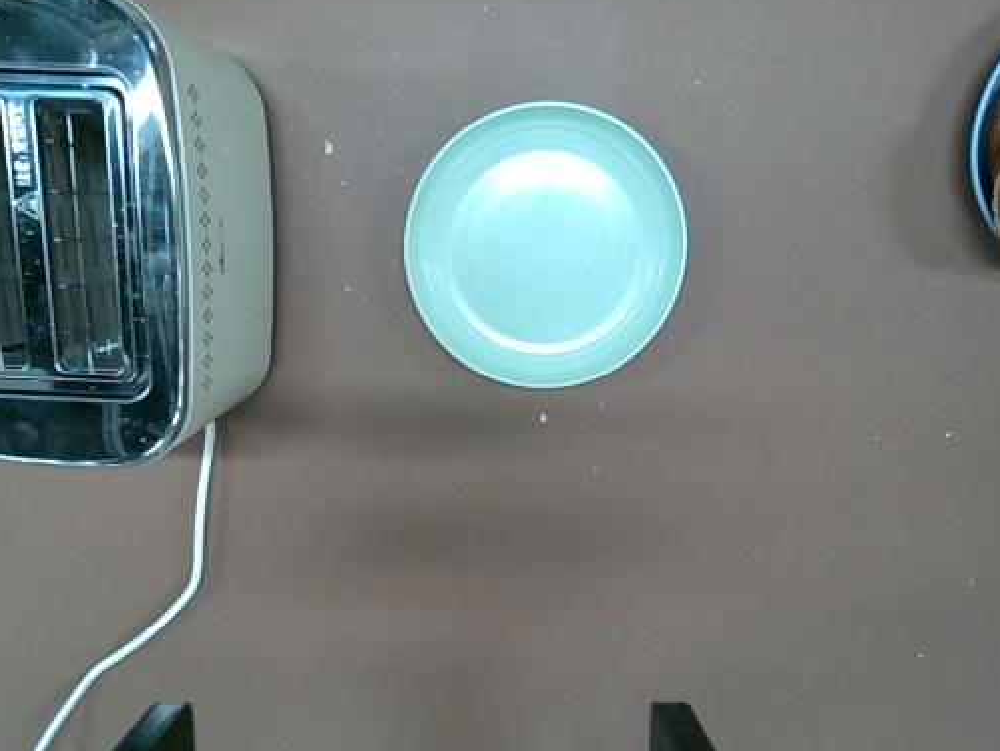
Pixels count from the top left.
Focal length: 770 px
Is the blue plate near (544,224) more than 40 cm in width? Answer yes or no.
No.
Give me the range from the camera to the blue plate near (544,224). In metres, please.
Roughly 0.556 m.
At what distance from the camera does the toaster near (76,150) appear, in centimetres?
41.1 cm, roughly.
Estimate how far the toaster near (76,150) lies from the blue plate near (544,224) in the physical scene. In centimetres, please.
About 30.1 cm apart.
